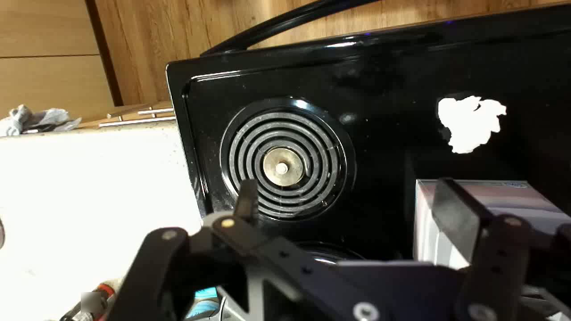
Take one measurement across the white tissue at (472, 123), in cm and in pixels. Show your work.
Real size ≈ 6.0 cm
Edges: (470, 96), (475, 147)
Apparent size = √((475 - 470)² + (147 - 96)²) = 51 px
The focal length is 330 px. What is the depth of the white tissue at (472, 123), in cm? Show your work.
Distance = focal length · real size / apparent size = 330 · 6.0 / 51 = 38.8 cm
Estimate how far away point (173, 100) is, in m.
0.436
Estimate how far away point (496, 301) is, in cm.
7.3
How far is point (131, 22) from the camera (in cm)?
136.4
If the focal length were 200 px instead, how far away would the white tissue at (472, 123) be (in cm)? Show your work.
Distance = focal length · real size / apparent size = 200 · 6.0 / 51 = 23.5 cm
